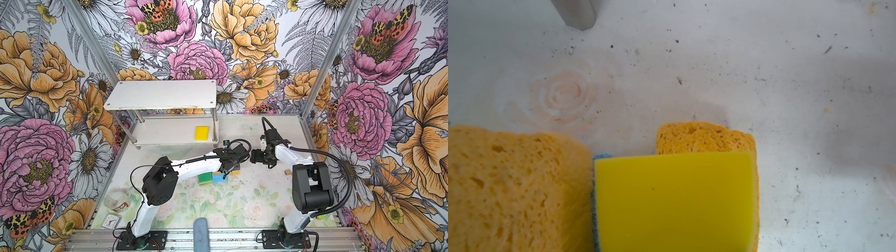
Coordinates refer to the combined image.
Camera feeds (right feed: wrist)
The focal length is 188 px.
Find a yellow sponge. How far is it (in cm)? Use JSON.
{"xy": [673, 209], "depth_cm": 7.9}
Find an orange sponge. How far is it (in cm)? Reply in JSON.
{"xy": [510, 223], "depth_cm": 7.9}
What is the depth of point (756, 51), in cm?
15.9
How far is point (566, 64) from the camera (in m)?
0.143
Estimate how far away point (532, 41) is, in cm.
14.2
